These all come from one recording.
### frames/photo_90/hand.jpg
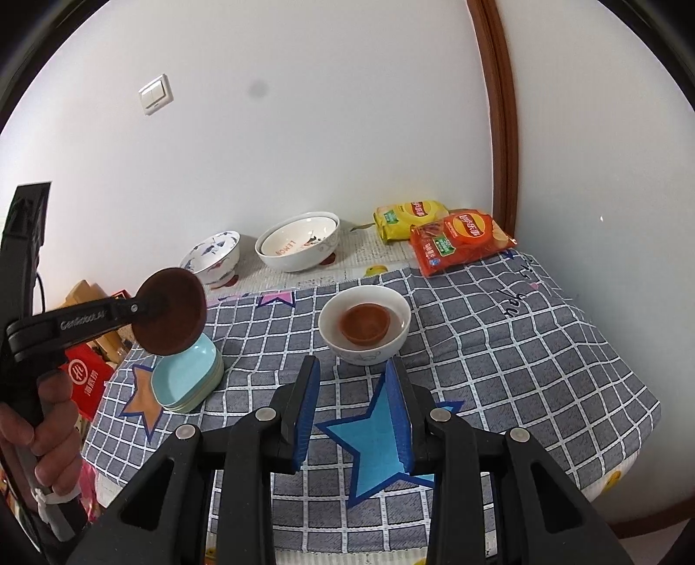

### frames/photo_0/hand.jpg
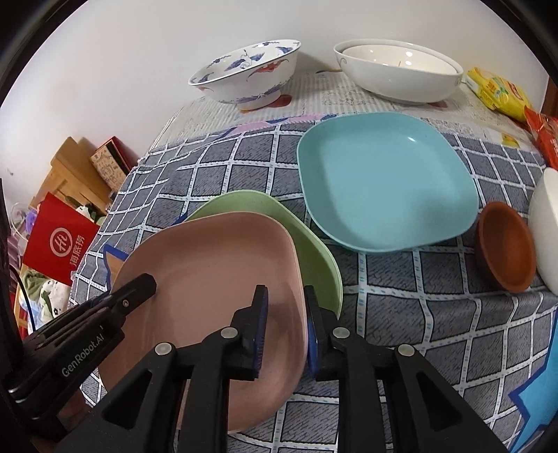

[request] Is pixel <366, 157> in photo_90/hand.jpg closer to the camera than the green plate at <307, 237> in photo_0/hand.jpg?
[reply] Nope.
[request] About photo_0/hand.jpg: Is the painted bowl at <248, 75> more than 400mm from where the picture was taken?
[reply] Nope.
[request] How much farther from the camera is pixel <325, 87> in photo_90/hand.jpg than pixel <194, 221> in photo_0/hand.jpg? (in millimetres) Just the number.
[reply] 300
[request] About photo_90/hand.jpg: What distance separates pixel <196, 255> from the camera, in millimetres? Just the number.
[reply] 631
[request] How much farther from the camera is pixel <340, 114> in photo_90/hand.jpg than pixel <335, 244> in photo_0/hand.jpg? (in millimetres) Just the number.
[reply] 356
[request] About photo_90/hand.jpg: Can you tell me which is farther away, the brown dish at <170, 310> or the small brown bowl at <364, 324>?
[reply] small brown bowl
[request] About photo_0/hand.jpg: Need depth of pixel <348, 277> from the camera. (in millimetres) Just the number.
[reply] 133
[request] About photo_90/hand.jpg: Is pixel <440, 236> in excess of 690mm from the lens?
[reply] Nope.
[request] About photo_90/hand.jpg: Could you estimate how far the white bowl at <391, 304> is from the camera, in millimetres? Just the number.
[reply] 378
